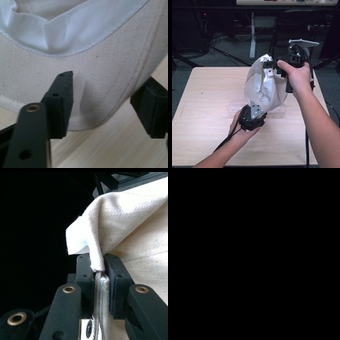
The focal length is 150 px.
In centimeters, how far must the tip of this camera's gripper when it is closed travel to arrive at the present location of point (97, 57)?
2.4

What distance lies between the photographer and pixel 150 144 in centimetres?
19.0

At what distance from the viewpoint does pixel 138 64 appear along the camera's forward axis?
83mm

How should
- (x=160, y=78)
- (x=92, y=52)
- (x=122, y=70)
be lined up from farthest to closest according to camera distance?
(x=160, y=78) > (x=92, y=52) > (x=122, y=70)

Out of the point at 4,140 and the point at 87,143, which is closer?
the point at 4,140

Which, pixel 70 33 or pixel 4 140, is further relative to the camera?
pixel 70 33

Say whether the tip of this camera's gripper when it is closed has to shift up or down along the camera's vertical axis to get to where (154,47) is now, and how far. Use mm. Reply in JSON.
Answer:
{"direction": "up", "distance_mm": 21}

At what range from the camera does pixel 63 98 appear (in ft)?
0.265

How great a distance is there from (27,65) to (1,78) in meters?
0.034

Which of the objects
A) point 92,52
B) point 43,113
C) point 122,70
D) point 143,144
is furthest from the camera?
point 143,144

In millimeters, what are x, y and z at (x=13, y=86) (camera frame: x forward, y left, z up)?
(172, 77, -3)

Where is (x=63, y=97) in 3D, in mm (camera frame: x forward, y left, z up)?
(81, 11, -7)

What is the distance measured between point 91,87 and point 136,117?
0.127 meters

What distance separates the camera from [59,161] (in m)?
0.203

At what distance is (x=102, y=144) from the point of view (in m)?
0.203

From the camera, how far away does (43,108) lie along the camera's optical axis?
7.4 cm

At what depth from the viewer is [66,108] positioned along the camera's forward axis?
8.8 centimetres

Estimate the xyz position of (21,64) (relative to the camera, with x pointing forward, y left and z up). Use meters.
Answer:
(0.168, 0.067, 0.021)

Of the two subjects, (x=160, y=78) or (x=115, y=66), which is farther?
(x=160, y=78)

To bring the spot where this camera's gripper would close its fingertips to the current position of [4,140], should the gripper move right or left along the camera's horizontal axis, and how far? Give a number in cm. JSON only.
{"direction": "left", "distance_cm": 5.3}

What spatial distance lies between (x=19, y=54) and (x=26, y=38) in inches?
0.78

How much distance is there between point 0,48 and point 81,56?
97 millimetres

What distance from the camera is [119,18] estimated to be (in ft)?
0.321

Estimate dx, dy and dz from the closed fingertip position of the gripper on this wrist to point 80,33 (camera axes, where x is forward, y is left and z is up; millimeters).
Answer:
(30, 19, 48)

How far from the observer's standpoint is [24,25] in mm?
172

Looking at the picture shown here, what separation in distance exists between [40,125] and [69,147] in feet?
0.537

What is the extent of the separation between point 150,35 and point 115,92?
40mm
